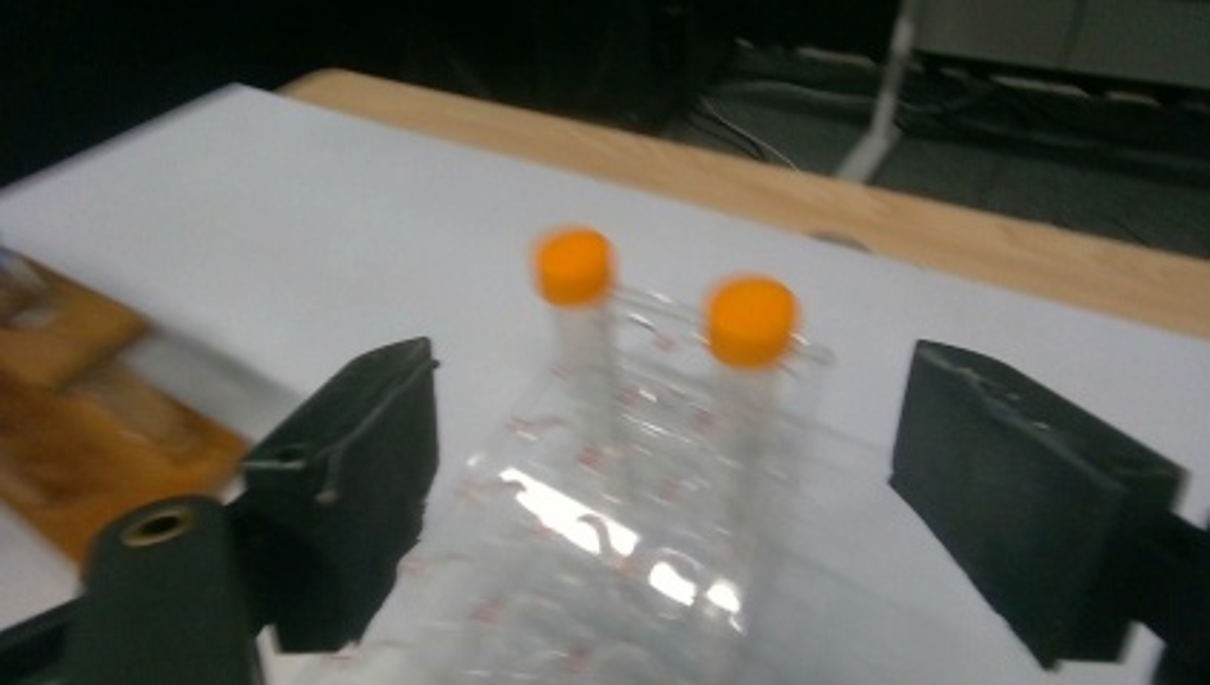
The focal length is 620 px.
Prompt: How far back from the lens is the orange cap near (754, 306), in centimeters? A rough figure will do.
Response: 14 cm

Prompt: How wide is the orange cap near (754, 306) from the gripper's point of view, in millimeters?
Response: 19 mm

